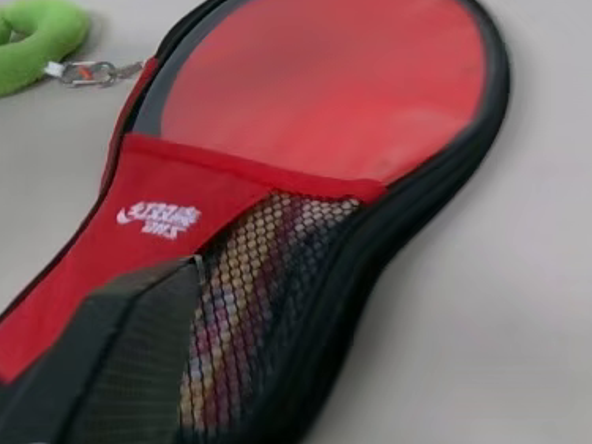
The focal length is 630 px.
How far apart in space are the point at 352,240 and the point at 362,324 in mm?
33

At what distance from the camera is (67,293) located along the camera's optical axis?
0.242m

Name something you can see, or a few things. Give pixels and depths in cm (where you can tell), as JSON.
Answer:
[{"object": "green ring", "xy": [19, 45]}, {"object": "case", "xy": [275, 299], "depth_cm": 21.9}, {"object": "table tennis paddle", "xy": [322, 79]}]

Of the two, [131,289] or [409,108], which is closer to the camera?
[131,289]

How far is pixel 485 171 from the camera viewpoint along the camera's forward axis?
0.875ft

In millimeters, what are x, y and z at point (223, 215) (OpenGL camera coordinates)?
(-27, 2, -242)

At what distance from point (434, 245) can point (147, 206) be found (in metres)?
0.117

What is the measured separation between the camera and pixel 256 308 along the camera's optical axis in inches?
8.61

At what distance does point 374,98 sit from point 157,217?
10.7 centimetres

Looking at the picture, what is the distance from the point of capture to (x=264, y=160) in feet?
0.865

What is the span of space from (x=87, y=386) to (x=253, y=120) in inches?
8.85

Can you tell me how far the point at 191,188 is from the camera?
10.01 inches

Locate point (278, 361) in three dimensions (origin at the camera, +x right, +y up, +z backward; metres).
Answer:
(-0.005, -0.046, -0.207)

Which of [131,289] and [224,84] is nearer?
[131,289]

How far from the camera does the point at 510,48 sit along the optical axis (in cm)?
30.7

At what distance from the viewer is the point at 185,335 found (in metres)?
0.098

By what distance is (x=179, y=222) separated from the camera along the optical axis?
24.4cm

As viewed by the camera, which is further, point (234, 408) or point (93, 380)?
point (234, 408)
